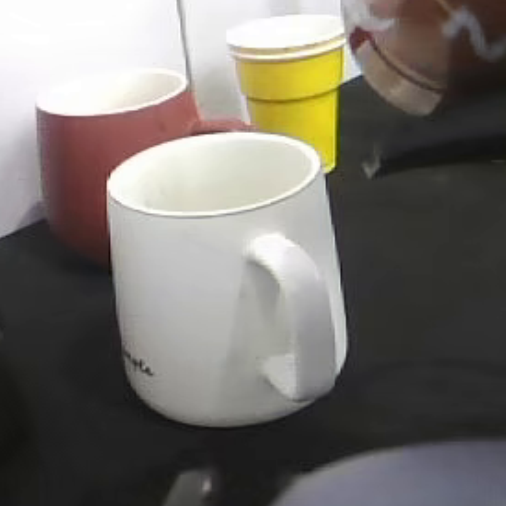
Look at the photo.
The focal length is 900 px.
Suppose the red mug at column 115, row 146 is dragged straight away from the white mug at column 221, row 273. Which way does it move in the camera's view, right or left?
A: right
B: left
B: left
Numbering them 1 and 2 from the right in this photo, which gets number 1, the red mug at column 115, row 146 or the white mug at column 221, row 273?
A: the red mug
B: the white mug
B: the white mug
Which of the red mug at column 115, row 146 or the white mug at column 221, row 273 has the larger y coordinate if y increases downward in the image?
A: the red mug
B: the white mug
B: the white mug
